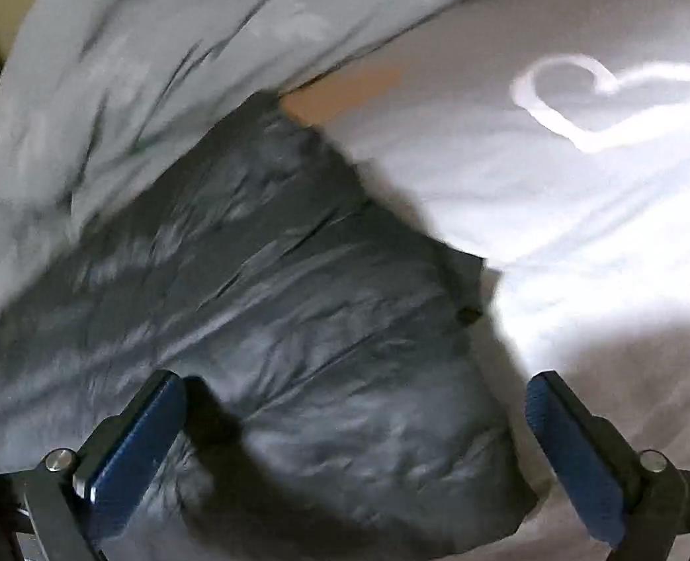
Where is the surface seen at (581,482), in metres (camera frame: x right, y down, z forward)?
(0.053, 0.047, 0.073)

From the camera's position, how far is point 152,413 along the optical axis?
0.313 feet

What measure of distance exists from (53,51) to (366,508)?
622 millimetres

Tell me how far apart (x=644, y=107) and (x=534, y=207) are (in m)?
0.102

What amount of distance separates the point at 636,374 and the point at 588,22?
286 millimetres

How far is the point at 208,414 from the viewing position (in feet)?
0.383

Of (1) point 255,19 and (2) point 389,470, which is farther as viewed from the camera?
(1) point 255,19

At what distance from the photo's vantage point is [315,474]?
106 mm

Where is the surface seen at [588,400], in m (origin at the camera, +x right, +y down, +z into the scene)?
(0.083, 0.042, 0.118)

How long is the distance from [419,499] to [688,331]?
112mm

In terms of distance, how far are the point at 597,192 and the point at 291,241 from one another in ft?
0.456

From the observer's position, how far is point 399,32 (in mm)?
349

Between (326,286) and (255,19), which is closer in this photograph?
(326,286)

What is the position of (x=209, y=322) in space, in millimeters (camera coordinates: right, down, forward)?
(-44, 14, 127)

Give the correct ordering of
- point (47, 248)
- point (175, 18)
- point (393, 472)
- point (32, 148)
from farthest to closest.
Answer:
point (47, 248)
point (32, 148)
point (175, 18)
point (393, 472)

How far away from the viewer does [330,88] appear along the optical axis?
0.348 meters

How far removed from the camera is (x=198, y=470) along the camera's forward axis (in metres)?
0.113

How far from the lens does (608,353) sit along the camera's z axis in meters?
0.122

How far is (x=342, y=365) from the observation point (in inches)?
4.34

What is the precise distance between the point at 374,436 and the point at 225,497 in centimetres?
5.1

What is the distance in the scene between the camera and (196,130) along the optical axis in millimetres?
401

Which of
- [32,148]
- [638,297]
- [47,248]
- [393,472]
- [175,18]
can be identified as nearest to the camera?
[393,472]

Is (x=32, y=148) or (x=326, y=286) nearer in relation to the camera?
(x=326, y=286)
